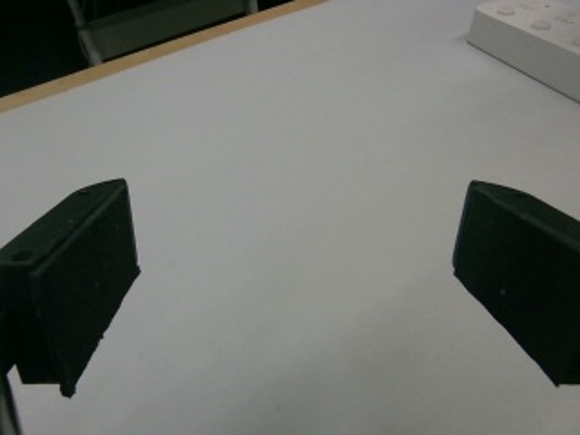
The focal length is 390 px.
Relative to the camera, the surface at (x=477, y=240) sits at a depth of 10 cm.
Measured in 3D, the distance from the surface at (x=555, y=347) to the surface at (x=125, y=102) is 41 cm.
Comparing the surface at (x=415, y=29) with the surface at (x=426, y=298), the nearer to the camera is the surface at (x=426, y=298).
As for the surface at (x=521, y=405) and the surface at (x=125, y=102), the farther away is the surface at (x=125, y=102).
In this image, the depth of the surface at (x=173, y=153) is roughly 31 cm.
